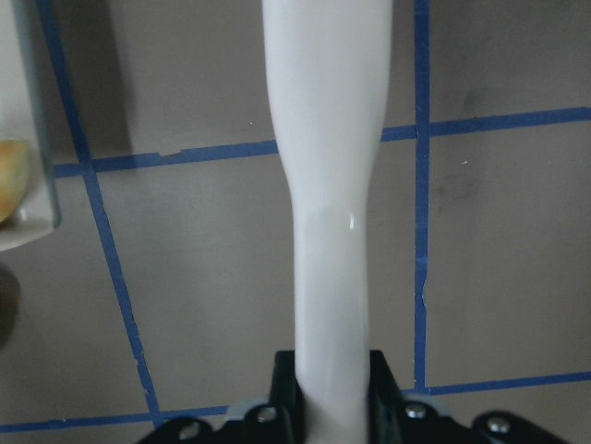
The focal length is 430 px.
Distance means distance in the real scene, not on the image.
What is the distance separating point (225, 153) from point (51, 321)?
0.692 feet

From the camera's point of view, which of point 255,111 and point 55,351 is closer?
point 255,111

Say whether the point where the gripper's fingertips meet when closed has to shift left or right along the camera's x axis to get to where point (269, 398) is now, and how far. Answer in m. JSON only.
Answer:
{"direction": "left", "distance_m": 0.020}

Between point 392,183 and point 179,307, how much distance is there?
7.84 inches

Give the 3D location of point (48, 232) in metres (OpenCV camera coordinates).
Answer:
(-0.194, 0.010, 0.327)

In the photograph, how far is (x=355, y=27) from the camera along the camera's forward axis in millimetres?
133

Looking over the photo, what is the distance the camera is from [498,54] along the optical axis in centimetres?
28.4

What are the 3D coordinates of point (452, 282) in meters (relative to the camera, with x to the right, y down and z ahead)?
(0.123, 0.052, 0.349)

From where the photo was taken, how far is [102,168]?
30.9 centimetres

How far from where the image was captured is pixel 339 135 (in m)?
0.134

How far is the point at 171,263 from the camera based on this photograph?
338mm

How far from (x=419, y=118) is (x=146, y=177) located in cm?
20.0

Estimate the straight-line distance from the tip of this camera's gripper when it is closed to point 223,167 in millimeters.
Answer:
191

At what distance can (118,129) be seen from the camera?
29.8 cm

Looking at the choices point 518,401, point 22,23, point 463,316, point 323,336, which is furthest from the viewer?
point 518,401

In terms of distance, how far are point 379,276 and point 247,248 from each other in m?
0.109

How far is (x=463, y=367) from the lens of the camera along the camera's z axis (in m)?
0.382

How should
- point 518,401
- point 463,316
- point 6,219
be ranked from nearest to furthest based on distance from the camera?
point 6,219, point 463,316, point 518,401

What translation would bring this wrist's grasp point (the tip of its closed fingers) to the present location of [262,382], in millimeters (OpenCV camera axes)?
(-45, 87, 225)

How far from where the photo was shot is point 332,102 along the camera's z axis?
133 millimetres

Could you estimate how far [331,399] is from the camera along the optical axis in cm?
13.1

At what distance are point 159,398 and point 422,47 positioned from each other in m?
0.364

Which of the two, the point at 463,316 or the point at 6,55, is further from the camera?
the point at 463,316

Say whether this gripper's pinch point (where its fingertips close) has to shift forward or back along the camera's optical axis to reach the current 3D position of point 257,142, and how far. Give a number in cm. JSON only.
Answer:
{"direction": "forward", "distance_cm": 14.4}

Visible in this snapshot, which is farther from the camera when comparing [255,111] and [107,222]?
[107,222]

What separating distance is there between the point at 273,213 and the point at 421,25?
16.3 cm

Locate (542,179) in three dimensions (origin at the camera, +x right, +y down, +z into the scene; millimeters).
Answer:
(180, -29, 317)
